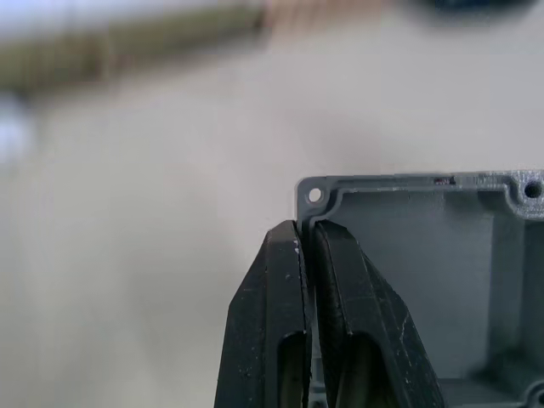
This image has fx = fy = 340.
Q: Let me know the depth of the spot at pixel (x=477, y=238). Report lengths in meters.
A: Approximately 0.100 meters.
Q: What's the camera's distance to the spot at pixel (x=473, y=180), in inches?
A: Approximately 3.5 inches.
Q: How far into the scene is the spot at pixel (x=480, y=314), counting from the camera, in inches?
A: Approximately 4.0 inches.
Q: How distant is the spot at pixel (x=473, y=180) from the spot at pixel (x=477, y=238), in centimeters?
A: Approximately 2.2 centimeters.
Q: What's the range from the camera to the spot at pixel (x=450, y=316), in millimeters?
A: Approximately 101 millimeters.
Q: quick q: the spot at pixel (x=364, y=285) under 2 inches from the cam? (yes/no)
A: No.
